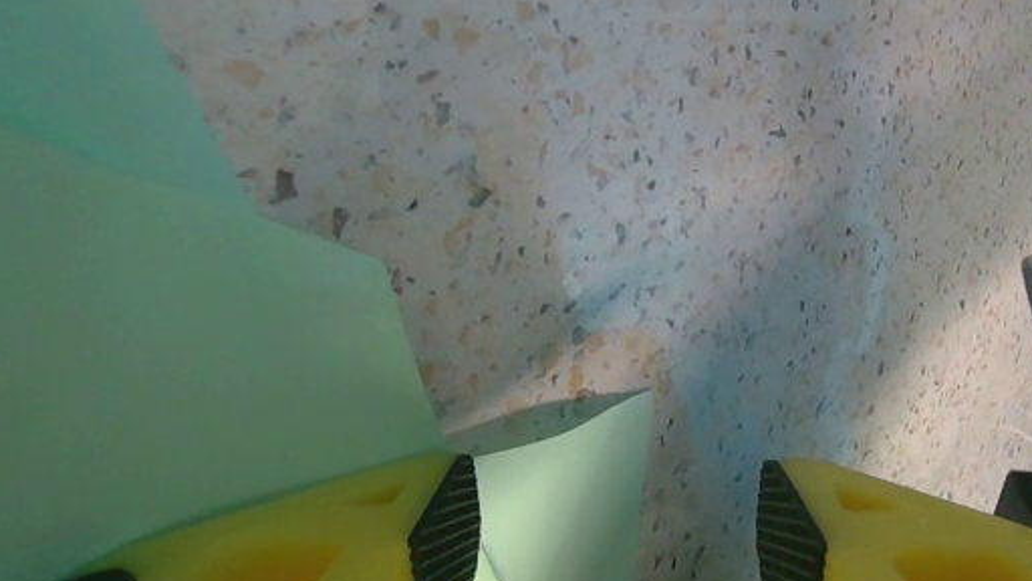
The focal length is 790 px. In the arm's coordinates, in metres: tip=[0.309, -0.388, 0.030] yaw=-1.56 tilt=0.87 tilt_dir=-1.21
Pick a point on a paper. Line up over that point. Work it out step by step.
Paper: at (146, 350)
Spot straight below the gripper: (520, 443)
Error right in the picture ≈ -0.043 m
Error up in the picture ≈ 0.026 m
Picture right, in the arm's axes = (cos(yaw), sin(yaw)) = (cos(-1.56), sin(-1.56)) = (0.011, -1.000)
Picture up, in the arm's axes = (-sin(yaw), cos(yaw)) = (1.000, 0.011)
Move = error right · picture right + error up · picture up = -0.043 · (0.011, -1.000) + 0.026 · (1.000, 0.011) = (0.026, 0.043) m
New position = tip + move = (0.309, -0.388) + (0.026, 0.043) = (0.335, -0.345) m
Distance to move = √(0.026² + 0.043²) = 0.050 m
Lined up before the move (within 0.02 m)? 0.050 ≥ 0.02, so no
